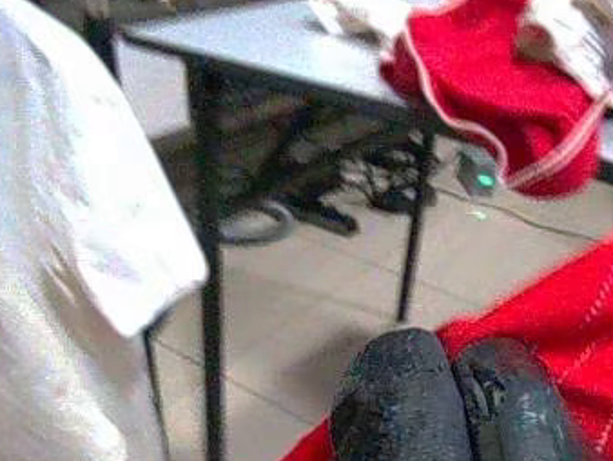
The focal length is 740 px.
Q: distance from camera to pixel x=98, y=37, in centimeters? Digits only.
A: 77.5
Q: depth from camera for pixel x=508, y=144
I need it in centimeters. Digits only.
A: 57.5
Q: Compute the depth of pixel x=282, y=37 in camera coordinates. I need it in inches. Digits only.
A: 33.8
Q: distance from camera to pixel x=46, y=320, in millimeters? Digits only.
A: 600
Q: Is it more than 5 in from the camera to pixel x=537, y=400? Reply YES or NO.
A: NO
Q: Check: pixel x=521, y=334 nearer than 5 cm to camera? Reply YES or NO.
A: NO
